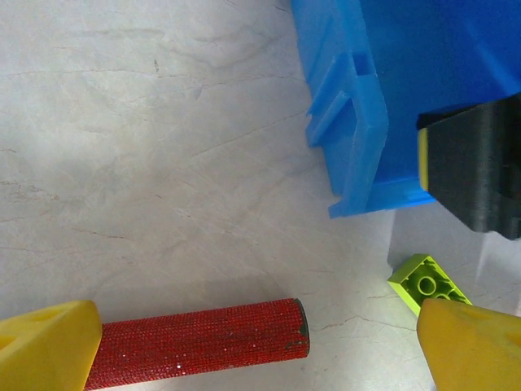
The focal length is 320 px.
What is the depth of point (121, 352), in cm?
19.6
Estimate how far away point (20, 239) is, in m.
0.235
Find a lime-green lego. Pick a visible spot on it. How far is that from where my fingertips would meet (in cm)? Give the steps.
Where the fingertips would meet: pixel (258, 317), depth ≈ 9.3 cm
Lime-green lego: pixel (420, 280), depth ≈ 22.4 cm
Ahead = object depth - fingertip depth = 22.4 - 9.3 = 13.1 cm
Right of the fingertips ≈ 11.5 cm
Down from the fingertips ≈ 2.4 cm
Distance = sqrt(ahead^2 + right^2 + down^2) = sqrt(13.1^2 + 11.5^2 + 2.4^2) = 17.6 cm
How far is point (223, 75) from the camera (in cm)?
26.1
